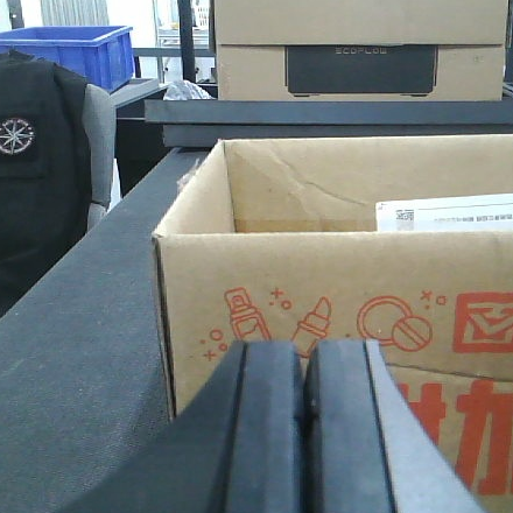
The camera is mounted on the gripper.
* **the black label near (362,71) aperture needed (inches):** 2.9
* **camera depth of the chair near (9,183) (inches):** 42.6
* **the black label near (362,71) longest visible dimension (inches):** 9.5
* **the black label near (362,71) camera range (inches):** 37.4
